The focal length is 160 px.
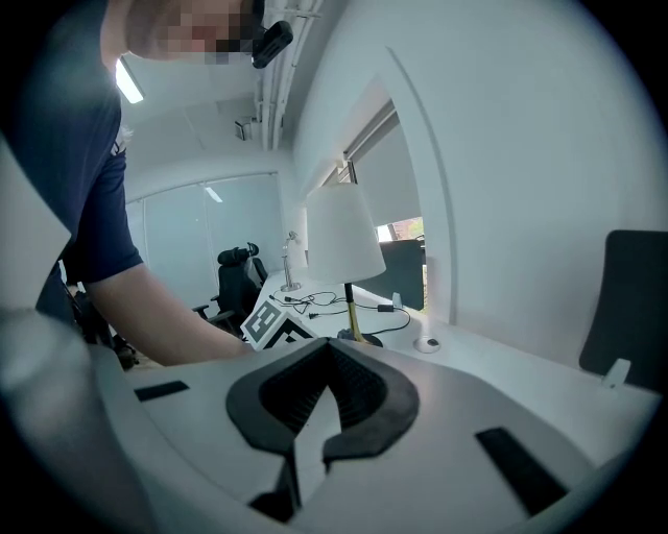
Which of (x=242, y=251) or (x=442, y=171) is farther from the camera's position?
(x=242, y=251)

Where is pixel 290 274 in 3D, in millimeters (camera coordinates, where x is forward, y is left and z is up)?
(1138, 322, -78)

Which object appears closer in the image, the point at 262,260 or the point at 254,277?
the point at 254,277

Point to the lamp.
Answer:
(341,239)

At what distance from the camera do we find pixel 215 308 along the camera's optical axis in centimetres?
203.5

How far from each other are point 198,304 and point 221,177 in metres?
1.948

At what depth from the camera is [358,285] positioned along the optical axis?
2.810 feet

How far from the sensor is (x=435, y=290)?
1.587 ft

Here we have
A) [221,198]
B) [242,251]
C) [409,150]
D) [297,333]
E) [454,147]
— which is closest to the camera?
[297,333]

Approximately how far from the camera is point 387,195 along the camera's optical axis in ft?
2.962

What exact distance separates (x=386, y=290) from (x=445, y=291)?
23.2cm

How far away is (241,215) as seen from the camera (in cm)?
209.4

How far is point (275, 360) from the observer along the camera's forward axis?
2.94 inches

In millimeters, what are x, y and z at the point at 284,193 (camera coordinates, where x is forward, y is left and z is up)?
(2297, 783, 1110)

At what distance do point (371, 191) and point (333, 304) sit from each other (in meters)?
0.810

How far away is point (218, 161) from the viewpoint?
1858mm

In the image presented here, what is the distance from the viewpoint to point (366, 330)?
0.470 meters

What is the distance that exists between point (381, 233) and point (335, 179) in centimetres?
65.8
